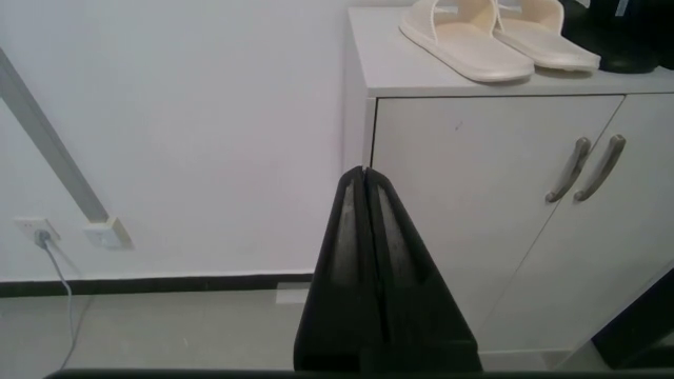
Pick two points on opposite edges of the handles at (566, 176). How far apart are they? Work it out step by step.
Actual span ≈ 9.5 cm
Edge pixels: (552, 202), (588, 139)
Span in the image = √((588 - 552)² + (202 - 139)²) = 73 px
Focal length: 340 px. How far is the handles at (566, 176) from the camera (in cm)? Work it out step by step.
Depth = focal length · actual span / span in the image = 340 · 9.5 / 73 = 44.2 cm
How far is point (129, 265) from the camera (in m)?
0.977
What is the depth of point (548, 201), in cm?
46.7
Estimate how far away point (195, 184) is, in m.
0.797
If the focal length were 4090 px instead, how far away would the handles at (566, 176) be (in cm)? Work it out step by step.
Depth = focal length · actual span / span in the image = 4090 · 9.5 / 73 = 532.3 cm
